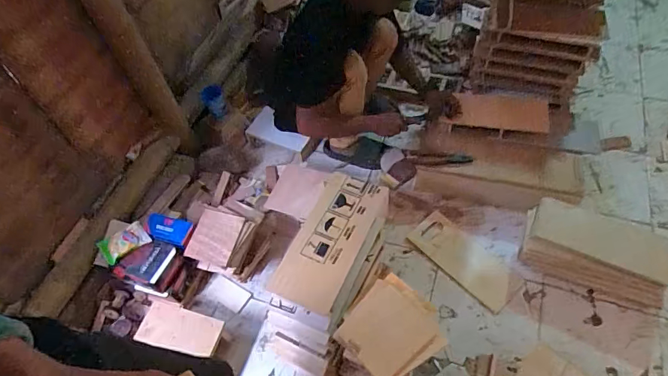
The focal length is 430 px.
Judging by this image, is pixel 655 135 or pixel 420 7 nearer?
pixel 420 7

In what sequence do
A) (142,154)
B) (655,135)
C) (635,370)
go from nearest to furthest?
(635,370) → (142,154) → (655,135)

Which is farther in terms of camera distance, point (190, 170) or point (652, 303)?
point (190, 170)

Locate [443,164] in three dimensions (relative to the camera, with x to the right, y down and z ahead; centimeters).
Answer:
(36.1, -7.8, 140.7)

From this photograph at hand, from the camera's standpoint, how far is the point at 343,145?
1.552 meters

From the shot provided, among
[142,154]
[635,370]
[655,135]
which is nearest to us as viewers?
[635,370]

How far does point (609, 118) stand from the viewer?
5.322 feet

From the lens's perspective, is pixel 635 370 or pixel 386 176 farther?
pixel 386 176

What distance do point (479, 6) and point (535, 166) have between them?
81.5cm

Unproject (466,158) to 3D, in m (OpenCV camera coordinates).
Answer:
(0.430, -0.096, 1.388)

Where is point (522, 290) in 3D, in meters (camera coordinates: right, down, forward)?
(0.557, 0.301, 1.263)

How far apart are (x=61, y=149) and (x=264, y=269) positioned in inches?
25.67

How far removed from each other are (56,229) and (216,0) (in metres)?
0.894

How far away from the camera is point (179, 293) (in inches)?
49.47

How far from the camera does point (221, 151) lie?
1.541 meters

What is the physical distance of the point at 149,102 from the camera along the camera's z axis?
4.466ft

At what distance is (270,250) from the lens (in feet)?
4.436

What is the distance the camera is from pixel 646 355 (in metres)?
1.139

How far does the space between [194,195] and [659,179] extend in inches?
61.95

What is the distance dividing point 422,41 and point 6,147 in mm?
1575

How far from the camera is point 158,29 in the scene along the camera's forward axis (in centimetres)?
141.7

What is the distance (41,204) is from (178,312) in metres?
0.471

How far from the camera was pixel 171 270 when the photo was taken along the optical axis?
1212 mm
